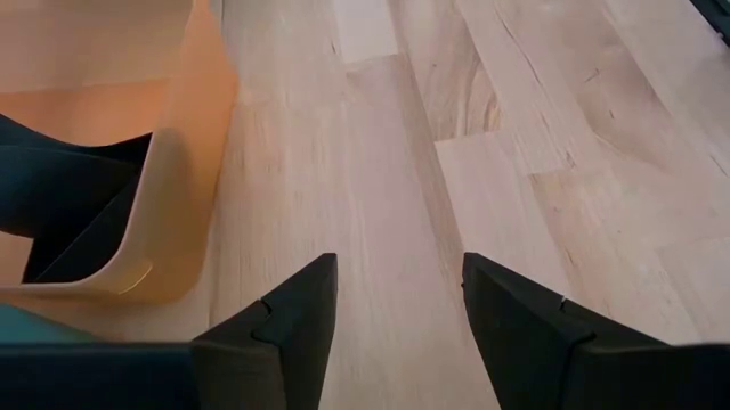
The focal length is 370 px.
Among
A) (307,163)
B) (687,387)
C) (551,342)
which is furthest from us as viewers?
(307,163)

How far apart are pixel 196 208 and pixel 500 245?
0.166 metres

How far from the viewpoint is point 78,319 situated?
20.0cm

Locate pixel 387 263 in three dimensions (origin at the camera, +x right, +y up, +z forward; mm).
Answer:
(10, -29, 196)

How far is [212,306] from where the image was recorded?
195 mm

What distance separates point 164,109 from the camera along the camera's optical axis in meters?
0.178

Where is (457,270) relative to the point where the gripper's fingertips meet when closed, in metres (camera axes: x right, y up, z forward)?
(0.036, -0.013, 0.081)

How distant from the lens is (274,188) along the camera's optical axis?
223 millimetres

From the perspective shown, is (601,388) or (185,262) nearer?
(601,388)

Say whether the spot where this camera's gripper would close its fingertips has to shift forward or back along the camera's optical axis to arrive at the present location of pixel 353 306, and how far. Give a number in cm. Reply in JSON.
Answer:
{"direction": "forward", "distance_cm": 7.8}

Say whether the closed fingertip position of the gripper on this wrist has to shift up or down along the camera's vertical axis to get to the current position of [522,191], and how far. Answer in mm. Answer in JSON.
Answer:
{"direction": "up", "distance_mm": 28}

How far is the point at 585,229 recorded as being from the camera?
192 mm

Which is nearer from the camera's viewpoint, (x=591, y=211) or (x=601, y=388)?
(x=601, y=388)

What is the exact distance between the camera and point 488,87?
238 mm

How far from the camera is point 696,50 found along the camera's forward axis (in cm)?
23.1

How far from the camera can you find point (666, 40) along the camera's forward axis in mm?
238

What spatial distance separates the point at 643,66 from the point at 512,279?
0.229m

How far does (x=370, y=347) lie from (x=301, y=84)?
0.178 metres

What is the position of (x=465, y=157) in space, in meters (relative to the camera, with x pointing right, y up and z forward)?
(0.058, 0.030, 0.218)

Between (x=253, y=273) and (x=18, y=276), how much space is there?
14.3cm

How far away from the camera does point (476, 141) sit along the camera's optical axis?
0.727ft

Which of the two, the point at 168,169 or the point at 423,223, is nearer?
the point at 168,169

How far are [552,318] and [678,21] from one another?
287 mm

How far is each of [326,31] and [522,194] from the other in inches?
7.32

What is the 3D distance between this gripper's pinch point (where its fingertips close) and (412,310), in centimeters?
8.2

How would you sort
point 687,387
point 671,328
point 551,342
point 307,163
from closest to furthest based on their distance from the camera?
point 687,387 → point 551,342 → point 671,328 → point 307,163

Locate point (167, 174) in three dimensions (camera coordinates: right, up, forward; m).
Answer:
(-0.097, 0.016, 0.177)
